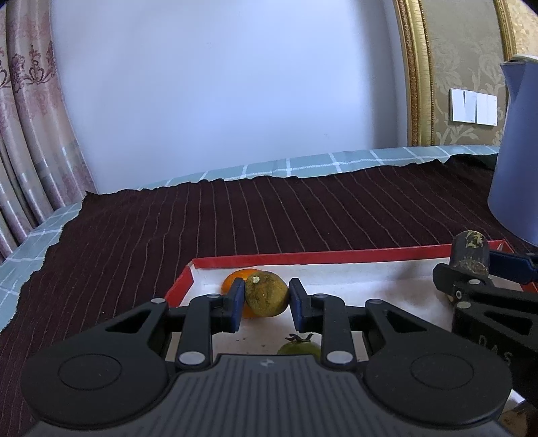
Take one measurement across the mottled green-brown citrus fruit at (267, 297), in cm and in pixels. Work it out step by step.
Physical size ~ 2.7 cm
Edge pixels: (267, 271), (267, 316)
Size in the image = 316 - 271 = 45 px
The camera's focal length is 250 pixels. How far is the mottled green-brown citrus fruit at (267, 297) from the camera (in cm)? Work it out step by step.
Depth = focal length * physical size / size in the image = 250 * 2.7 / 45 = 15.0 cm
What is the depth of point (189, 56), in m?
0.61
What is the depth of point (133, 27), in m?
0.55
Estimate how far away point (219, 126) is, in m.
0.73
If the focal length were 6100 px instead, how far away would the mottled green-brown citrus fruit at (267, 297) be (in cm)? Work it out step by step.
Depth = focal length * physical size / size in the image = 6100 * 2.7 / 45 = 366.0 cm
